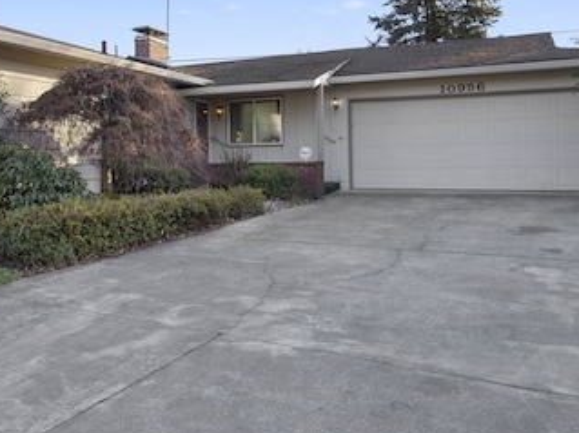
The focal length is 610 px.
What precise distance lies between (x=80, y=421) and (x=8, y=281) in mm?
3516

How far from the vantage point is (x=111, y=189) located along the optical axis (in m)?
11.2

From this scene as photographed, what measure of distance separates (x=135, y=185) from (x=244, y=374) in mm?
7712

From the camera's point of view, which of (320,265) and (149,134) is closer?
(320,265)

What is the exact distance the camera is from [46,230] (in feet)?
22.5

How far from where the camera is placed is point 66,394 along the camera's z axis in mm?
3599

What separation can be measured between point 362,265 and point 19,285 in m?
3.83

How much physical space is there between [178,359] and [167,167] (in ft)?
23.2

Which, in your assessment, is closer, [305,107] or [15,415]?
[15,415]

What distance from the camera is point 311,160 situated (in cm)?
1544

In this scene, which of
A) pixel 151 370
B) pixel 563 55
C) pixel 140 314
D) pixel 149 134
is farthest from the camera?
pixel 563 55

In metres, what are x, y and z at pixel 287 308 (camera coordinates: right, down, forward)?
(-0.05, 0.79, 5.57)

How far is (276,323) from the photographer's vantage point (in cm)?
513

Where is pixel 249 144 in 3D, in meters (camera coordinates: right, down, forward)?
(-1.12, -1.96, 16.34)

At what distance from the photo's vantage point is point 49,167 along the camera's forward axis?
27.9ft

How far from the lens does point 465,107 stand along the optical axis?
15.3 meters

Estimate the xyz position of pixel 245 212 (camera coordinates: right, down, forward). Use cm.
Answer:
(-86, -8, 1152)

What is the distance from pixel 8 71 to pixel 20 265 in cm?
431

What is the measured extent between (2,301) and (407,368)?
3642mm

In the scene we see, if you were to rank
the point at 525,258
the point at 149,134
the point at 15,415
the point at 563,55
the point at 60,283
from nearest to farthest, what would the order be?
the point at 15,415
the point at 60,283
the point at 525,258
the point at 149,134
the point at 563,55

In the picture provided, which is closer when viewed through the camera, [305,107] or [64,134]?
[64,134]

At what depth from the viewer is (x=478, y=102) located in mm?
15217

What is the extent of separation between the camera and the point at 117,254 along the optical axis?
310 inches
